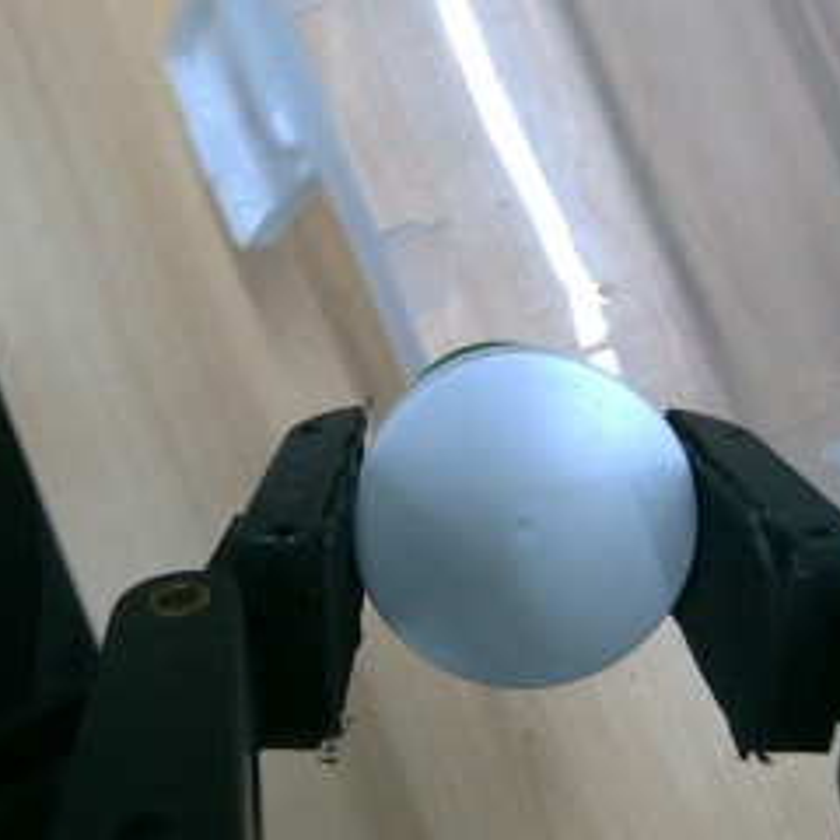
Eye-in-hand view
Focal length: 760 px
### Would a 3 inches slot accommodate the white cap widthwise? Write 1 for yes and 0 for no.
1

